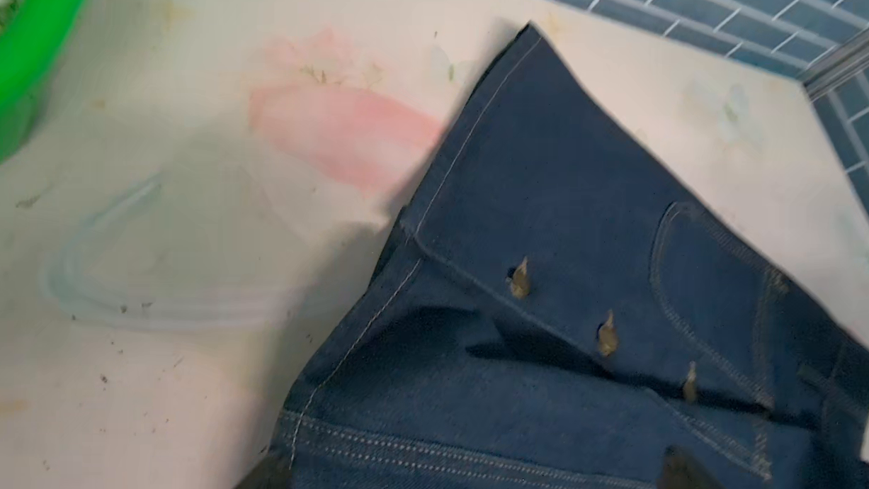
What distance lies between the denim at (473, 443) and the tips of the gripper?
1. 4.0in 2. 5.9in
2.
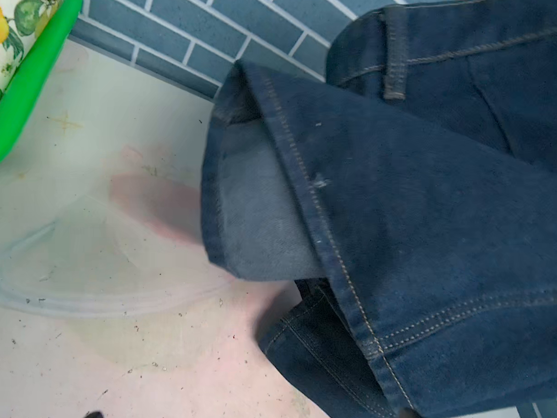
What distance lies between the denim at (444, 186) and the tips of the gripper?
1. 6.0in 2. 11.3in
1.
